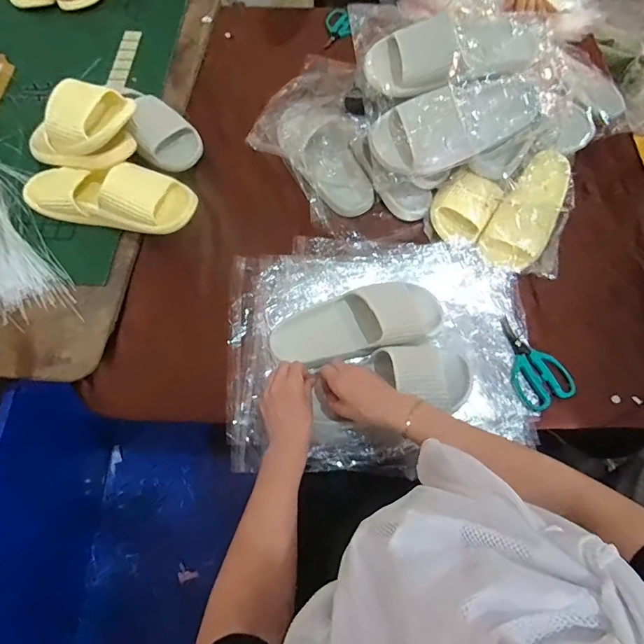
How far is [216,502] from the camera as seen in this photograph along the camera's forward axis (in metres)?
1.114

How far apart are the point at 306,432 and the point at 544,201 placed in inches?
22.29

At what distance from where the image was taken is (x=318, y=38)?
38.31 inches

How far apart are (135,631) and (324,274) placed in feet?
3.155

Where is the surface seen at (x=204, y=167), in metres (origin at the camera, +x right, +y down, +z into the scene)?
(-0.225, -0.295, 0.787)

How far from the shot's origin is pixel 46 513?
0.849 meters

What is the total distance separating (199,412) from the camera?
63.2 centimetres

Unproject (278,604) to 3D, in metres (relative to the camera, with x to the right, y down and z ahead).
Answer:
(-0.038, 0.247, 0.361)

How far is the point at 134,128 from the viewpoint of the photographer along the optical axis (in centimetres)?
70.8

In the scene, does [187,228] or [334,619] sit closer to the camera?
[334,619]

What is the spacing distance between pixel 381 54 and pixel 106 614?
1.284 metres

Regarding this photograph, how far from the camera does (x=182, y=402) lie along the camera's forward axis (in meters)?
0.631

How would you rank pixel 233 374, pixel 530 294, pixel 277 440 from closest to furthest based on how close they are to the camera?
pixel 277 440, pixel 233 374, pixel 530 294

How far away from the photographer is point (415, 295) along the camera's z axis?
658 mm

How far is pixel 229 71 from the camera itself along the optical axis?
2.925ft

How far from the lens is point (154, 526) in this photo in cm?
104.1

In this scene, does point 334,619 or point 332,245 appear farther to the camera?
point 332,245

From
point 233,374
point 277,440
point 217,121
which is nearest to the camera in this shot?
point 277,440

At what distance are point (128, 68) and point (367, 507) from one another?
98.8 centimetres

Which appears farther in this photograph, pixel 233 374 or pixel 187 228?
pixel 187 228

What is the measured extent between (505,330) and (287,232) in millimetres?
402

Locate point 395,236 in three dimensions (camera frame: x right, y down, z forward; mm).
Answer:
(133, -153, 744)

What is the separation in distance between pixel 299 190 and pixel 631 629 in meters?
0.717
